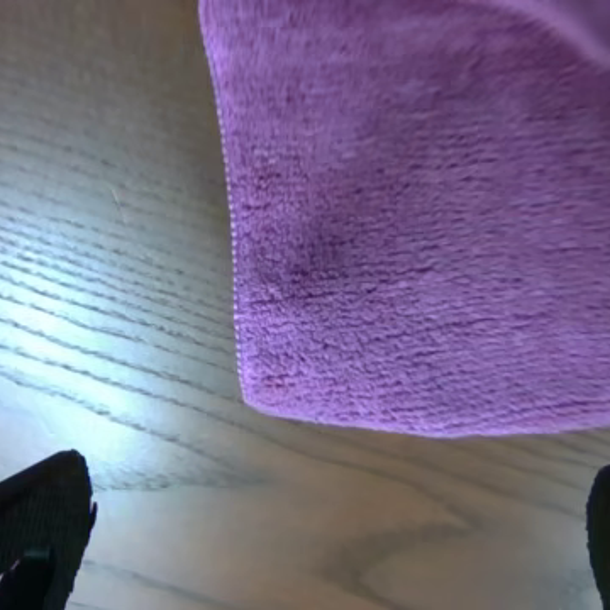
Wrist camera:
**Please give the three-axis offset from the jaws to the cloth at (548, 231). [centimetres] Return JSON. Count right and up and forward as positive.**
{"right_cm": 6.5, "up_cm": 2.1, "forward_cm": 9.2}

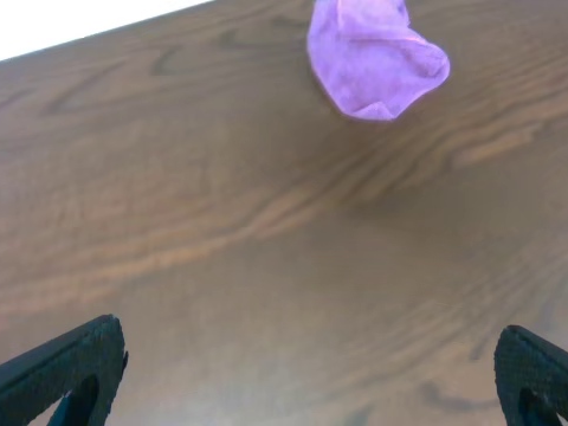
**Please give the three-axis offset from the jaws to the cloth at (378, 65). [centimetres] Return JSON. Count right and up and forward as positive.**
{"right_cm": 7.4, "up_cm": 4.2, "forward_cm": 37.7}

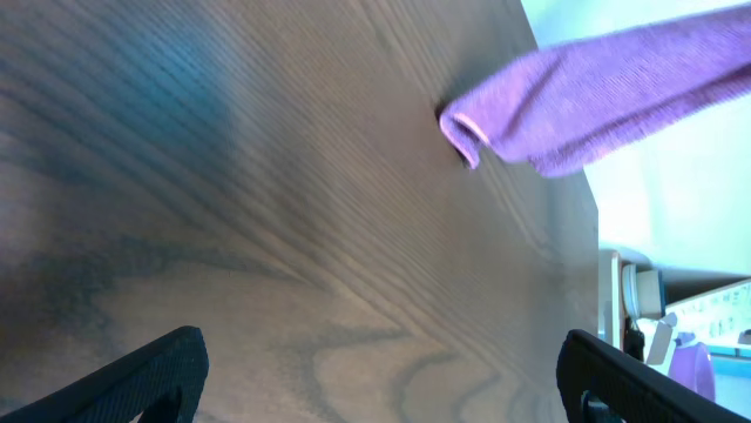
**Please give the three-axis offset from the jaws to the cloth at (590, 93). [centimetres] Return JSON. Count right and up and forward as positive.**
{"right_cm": 16.0, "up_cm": 2.7, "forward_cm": 22.5}

